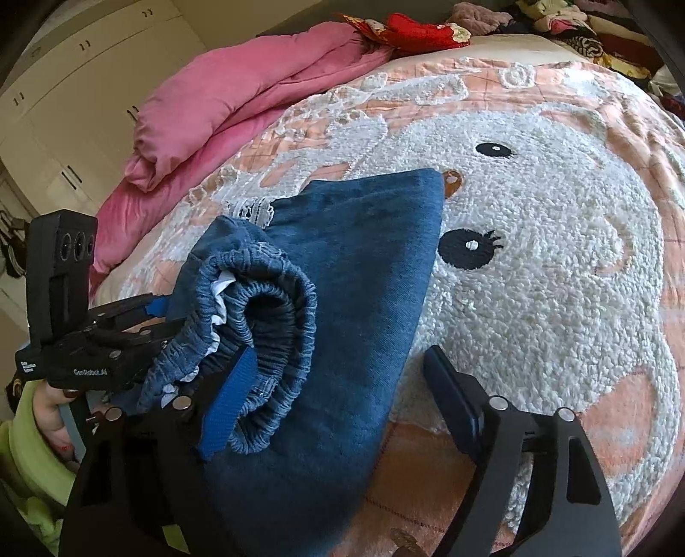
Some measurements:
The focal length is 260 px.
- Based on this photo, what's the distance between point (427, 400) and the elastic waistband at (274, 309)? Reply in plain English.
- Between point (427, 400) and the elastic waistband at (274, 309), the distance is 77 millimetres.
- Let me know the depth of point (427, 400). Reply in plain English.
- Point (427, 400) sits 96 millimetres from the camera.
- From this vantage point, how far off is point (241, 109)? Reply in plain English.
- From where the picture was taken, point (241, 109) is about 520 millimetres away.
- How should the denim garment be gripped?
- Pinch the thick fabric gently but firmly, keeping the lace trim from snagging in the jaws.
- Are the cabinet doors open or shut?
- Shut
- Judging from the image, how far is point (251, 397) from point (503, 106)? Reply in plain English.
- A string stretched from point (251, 397) to point (503, 106) would measure 343 millimetres.
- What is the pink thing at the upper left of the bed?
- It is a puffy pink quilt or comforter, bunched up.
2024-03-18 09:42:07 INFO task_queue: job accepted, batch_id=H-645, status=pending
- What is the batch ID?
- H-645
